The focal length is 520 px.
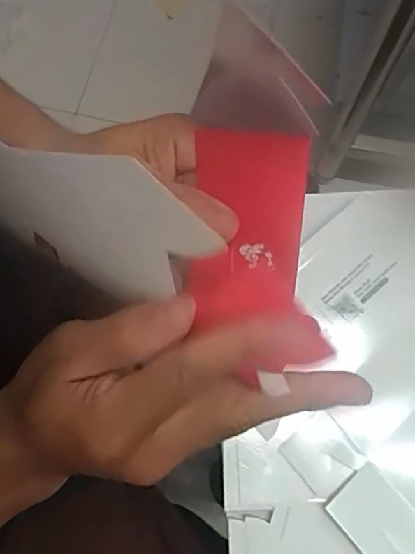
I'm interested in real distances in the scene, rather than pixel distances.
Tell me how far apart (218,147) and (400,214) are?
347 millimetres

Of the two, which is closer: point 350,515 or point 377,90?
point 350,515

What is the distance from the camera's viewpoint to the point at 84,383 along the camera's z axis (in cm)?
23.4

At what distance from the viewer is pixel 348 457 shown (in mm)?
495

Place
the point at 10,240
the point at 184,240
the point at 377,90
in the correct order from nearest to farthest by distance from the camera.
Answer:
the point at 184,240 < the point at 10,240 < the point at 377,90

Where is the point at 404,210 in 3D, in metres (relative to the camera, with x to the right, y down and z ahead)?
(0.202, -0.070, 0.532)

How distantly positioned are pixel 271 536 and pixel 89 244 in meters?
0.352

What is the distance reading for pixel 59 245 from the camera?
0.888 ft

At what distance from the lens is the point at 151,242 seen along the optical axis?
21.4 cm

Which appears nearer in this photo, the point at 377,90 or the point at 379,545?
the point at 379,545

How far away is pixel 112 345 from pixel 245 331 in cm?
5.9

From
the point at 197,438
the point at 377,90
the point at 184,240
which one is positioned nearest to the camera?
the point at 184,240

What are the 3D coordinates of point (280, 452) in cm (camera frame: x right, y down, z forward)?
(6.6, 15.7, 49.3)

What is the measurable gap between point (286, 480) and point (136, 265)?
0.335m

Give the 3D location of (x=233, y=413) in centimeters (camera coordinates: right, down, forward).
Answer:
(1.1, 5.8, 23.3)

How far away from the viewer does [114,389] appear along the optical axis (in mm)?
223

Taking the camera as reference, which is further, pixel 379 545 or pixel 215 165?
pixel 379 545

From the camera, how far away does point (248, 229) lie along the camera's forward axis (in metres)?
0.245

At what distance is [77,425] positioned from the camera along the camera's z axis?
222 mm

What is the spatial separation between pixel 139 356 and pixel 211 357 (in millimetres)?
33

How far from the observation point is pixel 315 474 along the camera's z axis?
49.0 cm

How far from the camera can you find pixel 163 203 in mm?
194
